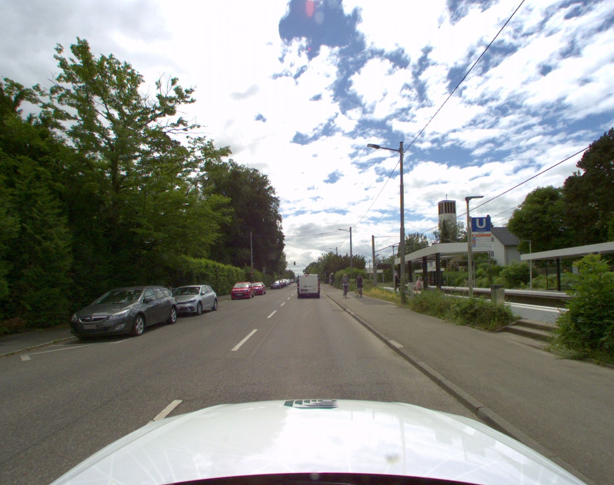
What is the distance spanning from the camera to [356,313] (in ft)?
43.6

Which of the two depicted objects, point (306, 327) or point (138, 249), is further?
point (138, 249)

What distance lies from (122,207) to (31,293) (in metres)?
5.68

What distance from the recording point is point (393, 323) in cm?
1019

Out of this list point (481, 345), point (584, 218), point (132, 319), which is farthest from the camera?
point (584, 218)

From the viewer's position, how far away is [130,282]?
15.8 meters

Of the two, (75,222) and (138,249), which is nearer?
(75,222)

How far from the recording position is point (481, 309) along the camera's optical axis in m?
9.30

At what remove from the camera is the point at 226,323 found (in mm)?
11584

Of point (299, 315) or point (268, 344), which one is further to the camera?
point (299, 315)

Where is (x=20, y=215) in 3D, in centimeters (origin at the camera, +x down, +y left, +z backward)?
(-88, 986, -1122)

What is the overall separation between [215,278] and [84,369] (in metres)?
25.0

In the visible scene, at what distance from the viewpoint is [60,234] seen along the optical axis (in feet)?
37.1

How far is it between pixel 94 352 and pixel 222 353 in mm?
3242

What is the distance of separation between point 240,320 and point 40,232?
748cm

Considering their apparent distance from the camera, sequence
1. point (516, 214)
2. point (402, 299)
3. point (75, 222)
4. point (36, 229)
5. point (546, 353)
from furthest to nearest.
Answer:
point (516, 214)
point (402, 299)
point (75, 222)
point (36, 229)
point (546, 353)

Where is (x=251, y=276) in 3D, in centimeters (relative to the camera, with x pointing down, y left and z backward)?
(535, 882, -5056)

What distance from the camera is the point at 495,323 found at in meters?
8.68

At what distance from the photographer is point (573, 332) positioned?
5.91m

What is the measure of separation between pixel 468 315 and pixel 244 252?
52573 millimetres

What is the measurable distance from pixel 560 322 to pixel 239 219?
186ft

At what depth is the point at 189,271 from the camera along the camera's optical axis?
24031mm

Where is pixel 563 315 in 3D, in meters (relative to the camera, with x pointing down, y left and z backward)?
(1.34, -4.77, -5.90)
